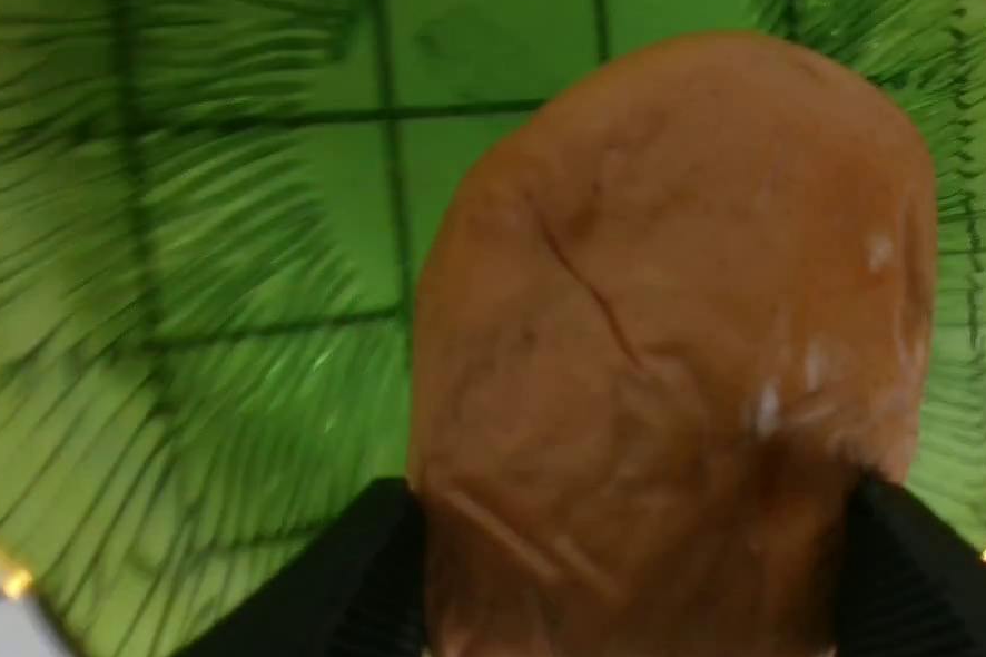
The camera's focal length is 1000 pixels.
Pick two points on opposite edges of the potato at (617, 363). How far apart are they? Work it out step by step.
True span ≈ 5.7 cm
Endpoints: (413, 356), (925, 374)
Apparent span = √((925 − 413)² + (374 − 356)²) = 512 px
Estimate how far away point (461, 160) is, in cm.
20.9
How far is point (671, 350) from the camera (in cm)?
9.9
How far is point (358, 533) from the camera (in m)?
0.100
